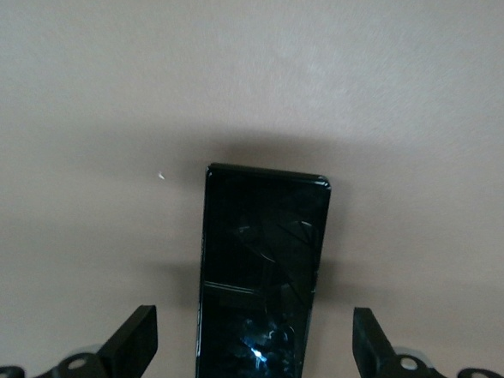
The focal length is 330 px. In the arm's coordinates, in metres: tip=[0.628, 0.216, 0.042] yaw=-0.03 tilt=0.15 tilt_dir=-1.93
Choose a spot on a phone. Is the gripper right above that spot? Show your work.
Phone: at (261, 270)
Where the gripper would land: (260, 288)
Gap right in the picture ~ 0.001 m
Gap up in the picture ~ 0.011 m
Picture right, in the arm's axes = (cos(yaw), sin(yaw)) = (cos(-0.03), sin(-0.03)) = (1.000, -0.030)
Picture up, in the arm's axes = (-sin(yaw), cos(yaw)) = (0.030, 1.000)
Move = gap right * picture right + gap up * picture up = 0.001 * (1.000, -0.030) + 0.011 * (0.030, 1.000) = (0.001, 0.011) m
Goal = tip + move = (0.628, 0.216) + (0.001, 0.011) = (0.629, 0.227) m
Distance to move = sqrt(0.001**2 + 0.011**2) = 0.011 m
Lined up (within 0.02 m)? 0.011 < 0.02, so yes
